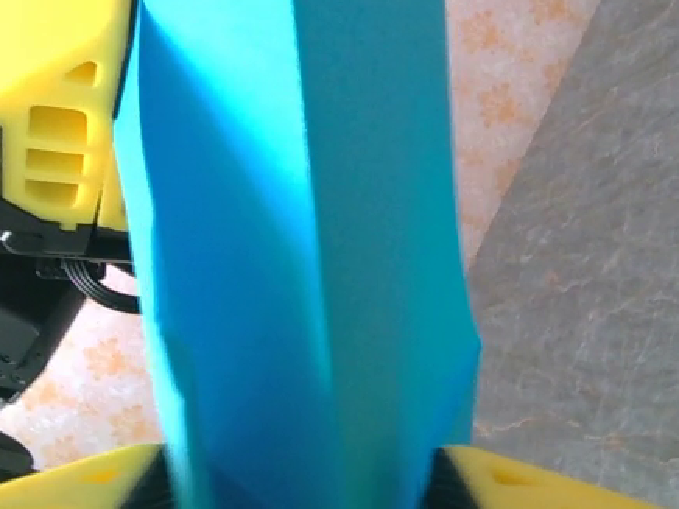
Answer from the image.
Estimate how far from the lens the spot at [650, 192] is. Give it in mm. No need to be exact. 485 mm.
what's the real distance the spot at [578, 332] to the spot at [634, 428]
Give it in mm. No need to be exact. 106 mm.
Say the depth of the spot at [634, 428]. Give it in mm. No need to be exact. 399 mm.
Tell me whether the spot at [229, 21] is closer to the camera than the spot at [578, 332]. Yes.
Tell me the distance from the camera to the spot at [514, 129]. Give it in mm. No need to be exact. 789 mm.
Work out how far the spot at [514, 129] is from the spot at [229, 21]. Give it in mm. No need to be exact. 762 mm.
Please tell me the depth of the spot at [254, 53] as seen from the camera. Give it in mm. No need to be exact. 76 mm.
Need depth of the spot at [500, 414] from the camera. Give it in mm. No need to be exact. 542 mm.
